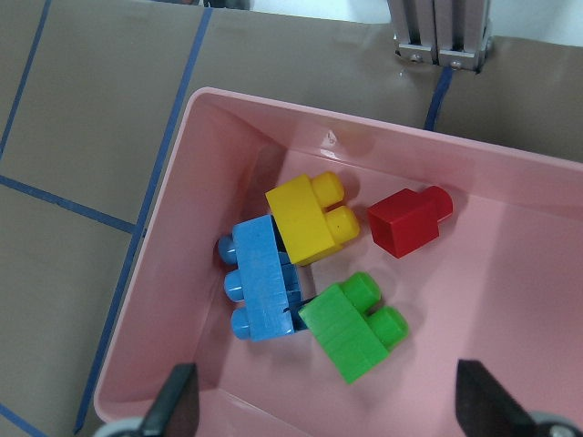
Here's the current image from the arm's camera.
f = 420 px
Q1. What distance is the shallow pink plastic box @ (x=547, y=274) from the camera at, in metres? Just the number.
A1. 0.29

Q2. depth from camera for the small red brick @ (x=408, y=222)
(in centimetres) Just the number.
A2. 29

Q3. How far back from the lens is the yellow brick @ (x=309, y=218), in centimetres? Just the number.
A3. 33

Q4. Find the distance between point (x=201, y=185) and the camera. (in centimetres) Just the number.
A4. 33

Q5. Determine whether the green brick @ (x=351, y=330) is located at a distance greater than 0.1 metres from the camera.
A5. yes

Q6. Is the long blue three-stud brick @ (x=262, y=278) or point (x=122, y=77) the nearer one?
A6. long blue three-stud brick @ (x=262, y=278)

